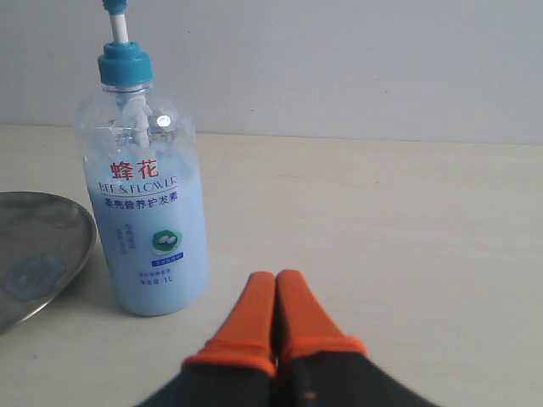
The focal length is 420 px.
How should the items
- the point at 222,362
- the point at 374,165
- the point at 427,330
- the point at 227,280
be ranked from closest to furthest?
the point at 222,362, the point at 427,330, the point at 227,280, the point at 374,165

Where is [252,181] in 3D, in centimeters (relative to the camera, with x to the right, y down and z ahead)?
(-2.5, -0.9, 57.0)

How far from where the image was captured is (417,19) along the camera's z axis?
1.912ft

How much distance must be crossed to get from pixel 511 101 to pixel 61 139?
0.71 meters

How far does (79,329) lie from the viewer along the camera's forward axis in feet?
1.16

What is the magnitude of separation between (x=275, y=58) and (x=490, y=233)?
38.0 centimetres

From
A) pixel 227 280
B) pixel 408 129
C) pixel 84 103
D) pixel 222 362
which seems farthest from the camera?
pixel 408 129

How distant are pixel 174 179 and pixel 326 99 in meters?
0.41

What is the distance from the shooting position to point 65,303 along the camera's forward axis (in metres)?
0.38

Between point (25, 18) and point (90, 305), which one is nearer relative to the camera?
point (90, 305)

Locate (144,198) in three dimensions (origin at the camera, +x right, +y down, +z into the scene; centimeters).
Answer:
(-9.0, 0.8, 30.2)

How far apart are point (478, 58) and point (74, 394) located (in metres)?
0.62

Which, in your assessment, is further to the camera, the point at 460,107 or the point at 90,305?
the point at 460,107

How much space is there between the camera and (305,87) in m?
0.65

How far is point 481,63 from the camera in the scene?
60.3 centimetres

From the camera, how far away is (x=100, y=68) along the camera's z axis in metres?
0.29

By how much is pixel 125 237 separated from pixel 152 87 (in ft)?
0.38

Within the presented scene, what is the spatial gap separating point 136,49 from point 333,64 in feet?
1.30

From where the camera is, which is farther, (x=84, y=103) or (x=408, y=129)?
(x=408, y=129)

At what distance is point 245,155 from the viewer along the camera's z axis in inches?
25.22

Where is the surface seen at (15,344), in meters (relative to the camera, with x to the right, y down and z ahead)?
(-0.205, 0.126, 0.339)

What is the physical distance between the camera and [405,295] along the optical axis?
0.38 metres

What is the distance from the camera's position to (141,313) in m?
0.36
